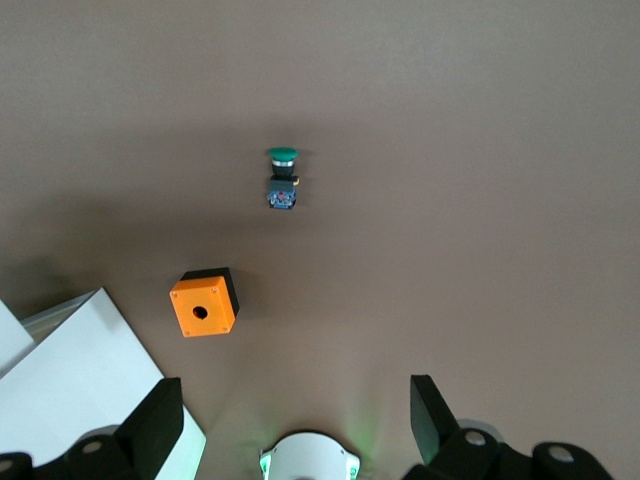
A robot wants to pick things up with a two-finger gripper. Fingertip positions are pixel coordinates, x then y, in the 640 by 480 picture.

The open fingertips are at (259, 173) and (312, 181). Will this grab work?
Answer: Yes

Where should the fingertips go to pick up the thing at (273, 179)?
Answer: [[264, 175], [306, 179]]

